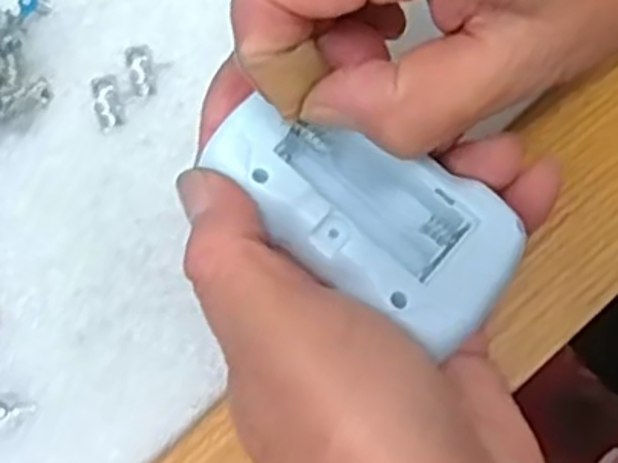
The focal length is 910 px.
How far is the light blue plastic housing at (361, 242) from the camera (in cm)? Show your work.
Endpoints: (227, 116), (500, 298)
Actual size ~ 8.8 cm
Size in the image = sqrt((500 - 227)**2 + (298 - 116)**2) = 328 px
Depth = focal length * actual size / size in the image = 910 * 8.8 / 328 = 24.4 cm
